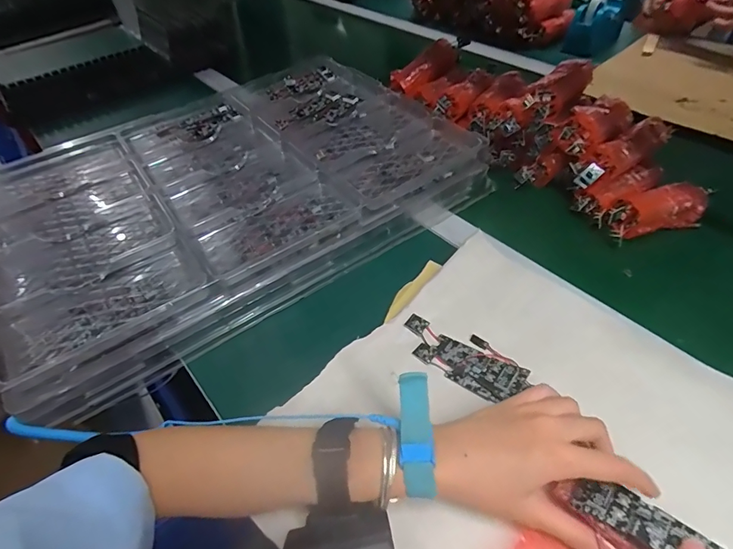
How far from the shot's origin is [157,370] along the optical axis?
38.8cm

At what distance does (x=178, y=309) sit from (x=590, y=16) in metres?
0.872

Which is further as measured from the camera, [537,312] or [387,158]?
[387,158]

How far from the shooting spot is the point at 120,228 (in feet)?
1.583

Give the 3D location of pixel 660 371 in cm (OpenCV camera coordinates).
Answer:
(24.5, 8.1, 35.0)

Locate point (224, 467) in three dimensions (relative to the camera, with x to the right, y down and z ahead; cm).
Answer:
(-10.1, 13.7, 29.9)

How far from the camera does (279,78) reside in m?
0.711

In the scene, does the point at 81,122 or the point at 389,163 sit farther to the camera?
the point at 81,122

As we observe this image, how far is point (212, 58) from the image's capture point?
0.863 m

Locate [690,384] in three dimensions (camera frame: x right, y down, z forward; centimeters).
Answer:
(26.0, 8.8, 33.7)

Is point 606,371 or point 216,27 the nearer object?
point 606,371

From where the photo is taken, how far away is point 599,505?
27.4cm

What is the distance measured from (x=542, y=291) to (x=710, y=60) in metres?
0.705

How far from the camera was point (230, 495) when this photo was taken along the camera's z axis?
0.976 feet

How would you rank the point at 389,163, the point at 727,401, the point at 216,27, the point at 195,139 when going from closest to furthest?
the point at 727,401 → the point at 389,163 → the point at 195,139 → the point at 216,27

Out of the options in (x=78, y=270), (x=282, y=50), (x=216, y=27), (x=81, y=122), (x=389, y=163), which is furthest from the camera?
(x=282, y=50)

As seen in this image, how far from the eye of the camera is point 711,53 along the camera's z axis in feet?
2.591

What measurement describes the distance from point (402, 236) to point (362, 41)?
1037 millimetres

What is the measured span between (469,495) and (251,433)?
0.526 ft

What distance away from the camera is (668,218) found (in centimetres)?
47.6

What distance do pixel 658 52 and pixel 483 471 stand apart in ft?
2.891

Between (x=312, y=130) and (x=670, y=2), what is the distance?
714mm

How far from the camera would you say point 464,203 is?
530mm
